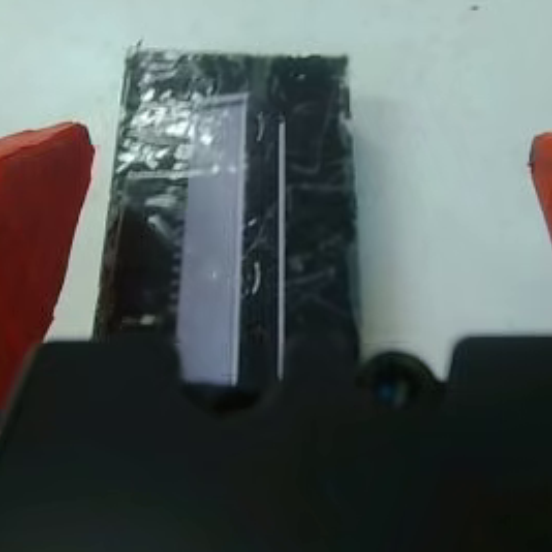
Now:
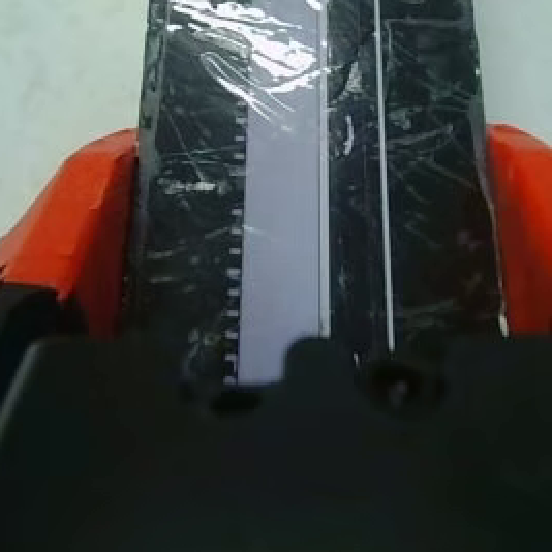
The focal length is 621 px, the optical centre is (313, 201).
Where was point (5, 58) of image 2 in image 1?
out of view
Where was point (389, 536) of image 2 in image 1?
on the gripper
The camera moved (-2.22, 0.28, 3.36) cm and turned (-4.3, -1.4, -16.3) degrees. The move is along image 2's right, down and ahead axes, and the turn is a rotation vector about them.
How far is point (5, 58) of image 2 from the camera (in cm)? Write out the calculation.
Match in image 1: out of view, so can't triangulate
Estimated depth: about 12.2 cm
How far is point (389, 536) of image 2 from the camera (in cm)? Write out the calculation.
Match in image 1: it moves with the camera, so can't triangulate
Estimated depth: about 4.5 cm
